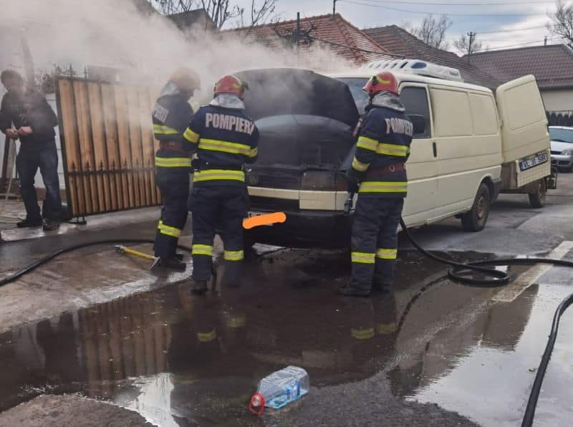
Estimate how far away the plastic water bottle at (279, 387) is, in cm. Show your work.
Edge pixels: (248, 405), (308, 374)
Real size ~ 38.0 cm
Size in the image = sqrt((308 - 248)**2 + (405 - 374)**2) = 68 px
Focal length ~ 550 px
Distance = focal length * real size / size in the image = 550 * 38.0 / 68 = 307.4 cm
